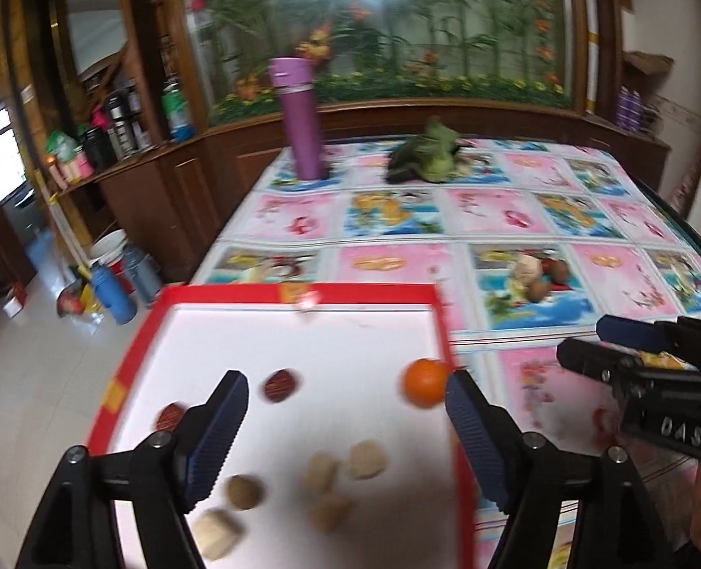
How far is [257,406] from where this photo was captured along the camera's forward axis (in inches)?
8.51

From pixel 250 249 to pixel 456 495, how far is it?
0.339 m

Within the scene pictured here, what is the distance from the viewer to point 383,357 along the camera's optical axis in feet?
0.808

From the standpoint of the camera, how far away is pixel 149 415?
20.6 centimetres

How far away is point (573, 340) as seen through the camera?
142 millimetres

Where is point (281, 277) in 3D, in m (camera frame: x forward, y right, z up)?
(0.344, -0.075, 0.007)

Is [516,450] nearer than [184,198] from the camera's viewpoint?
Yes

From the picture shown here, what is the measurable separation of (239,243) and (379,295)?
0.211 m

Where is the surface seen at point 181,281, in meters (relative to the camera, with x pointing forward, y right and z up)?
(1.612, -0.943, 0.021)

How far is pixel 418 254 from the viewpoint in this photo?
34.9 cm

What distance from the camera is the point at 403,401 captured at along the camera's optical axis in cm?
21.5

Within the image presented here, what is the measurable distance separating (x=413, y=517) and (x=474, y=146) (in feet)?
2.070

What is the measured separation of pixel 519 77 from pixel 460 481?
1595 millimetres

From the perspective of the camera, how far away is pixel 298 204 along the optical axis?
0.474 metres

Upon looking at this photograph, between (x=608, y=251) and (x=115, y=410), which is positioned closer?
(x=115, y=410)

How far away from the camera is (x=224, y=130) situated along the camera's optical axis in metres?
1.219

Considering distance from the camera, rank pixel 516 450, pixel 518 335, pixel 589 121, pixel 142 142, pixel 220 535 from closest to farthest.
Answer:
pixel 516 450 → pixel 220 535 → pixel 518 335 → pixel 589 121 → pixel 142 142

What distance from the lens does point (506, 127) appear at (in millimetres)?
1167

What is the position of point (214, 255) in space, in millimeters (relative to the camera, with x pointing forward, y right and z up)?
(370, -167, 37)

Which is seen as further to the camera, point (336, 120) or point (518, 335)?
point (336, 120)

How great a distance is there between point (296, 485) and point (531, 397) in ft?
0.591

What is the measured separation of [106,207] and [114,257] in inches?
22.13

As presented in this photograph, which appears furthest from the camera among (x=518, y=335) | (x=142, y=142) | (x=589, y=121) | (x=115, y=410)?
(x=142, y=142)
